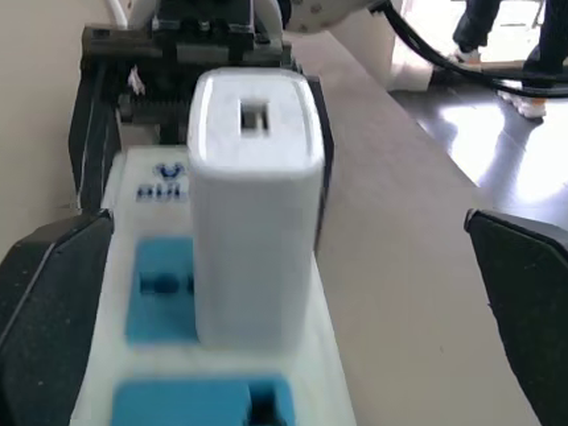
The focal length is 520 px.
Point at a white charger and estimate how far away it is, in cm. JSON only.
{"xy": [255, 140], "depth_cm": 10.0}
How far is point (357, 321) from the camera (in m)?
0.17
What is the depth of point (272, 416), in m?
0.10
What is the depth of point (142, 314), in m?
0.12
